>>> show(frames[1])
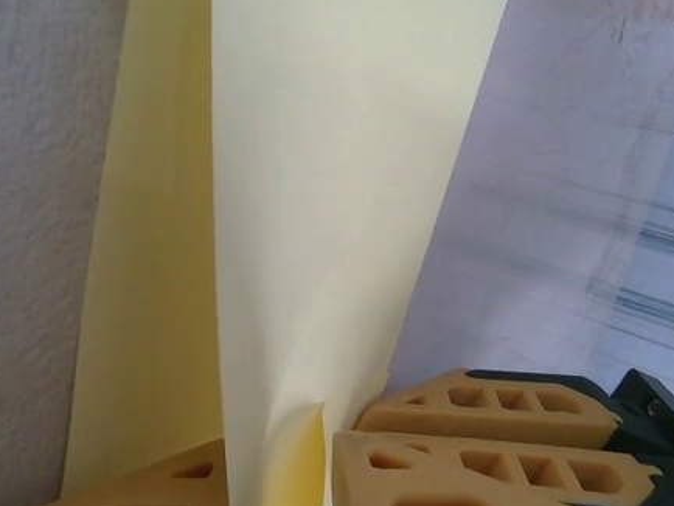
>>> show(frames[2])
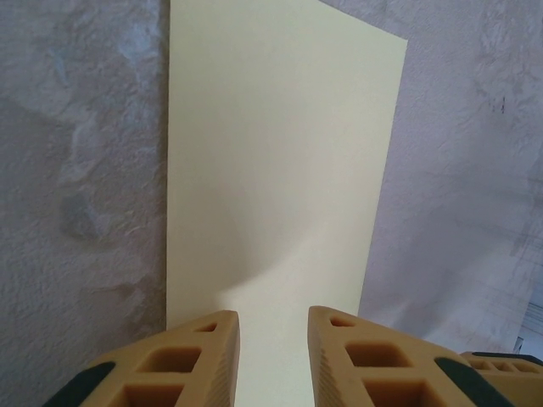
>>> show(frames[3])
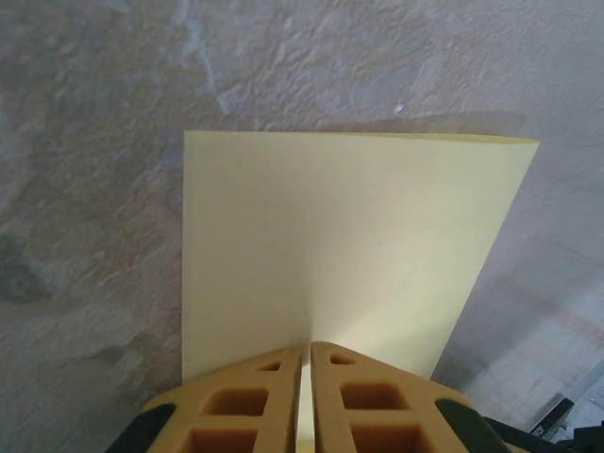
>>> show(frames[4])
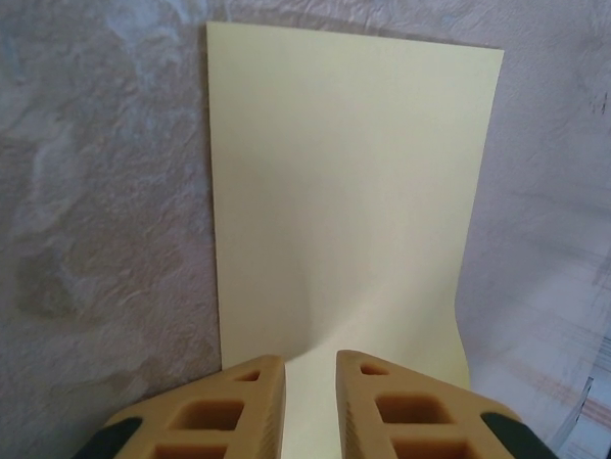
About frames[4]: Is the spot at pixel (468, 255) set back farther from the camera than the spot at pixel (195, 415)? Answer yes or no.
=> Yes
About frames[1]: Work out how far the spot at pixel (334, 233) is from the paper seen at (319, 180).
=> That's roughly 14 mm.
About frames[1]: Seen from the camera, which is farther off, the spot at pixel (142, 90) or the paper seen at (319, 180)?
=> The paper seen at (319, 180) is further away.
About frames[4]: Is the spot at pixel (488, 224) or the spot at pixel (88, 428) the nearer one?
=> The spot at pixel (88, 428) is closer to the camera.
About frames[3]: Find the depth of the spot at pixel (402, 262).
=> Maybe 96 mm.
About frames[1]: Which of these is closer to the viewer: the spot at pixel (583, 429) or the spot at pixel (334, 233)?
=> I'd say the spot at pixel (334, 233).
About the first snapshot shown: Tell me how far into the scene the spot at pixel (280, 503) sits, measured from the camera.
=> The depth is 105 mm.
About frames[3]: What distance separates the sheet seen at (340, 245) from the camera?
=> It's about 80 mm away.
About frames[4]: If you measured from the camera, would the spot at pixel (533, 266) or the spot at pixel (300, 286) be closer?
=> The spot at pixel (300, 286) is nearer the lens.
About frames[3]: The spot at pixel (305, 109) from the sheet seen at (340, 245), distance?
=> Looks like 31 mm.
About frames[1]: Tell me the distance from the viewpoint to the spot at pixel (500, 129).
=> I'd estimate 178 mm.
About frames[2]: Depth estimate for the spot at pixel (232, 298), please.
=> The depth is 105 mm.
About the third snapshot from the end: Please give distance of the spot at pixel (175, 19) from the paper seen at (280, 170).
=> Looks like 50 mm.
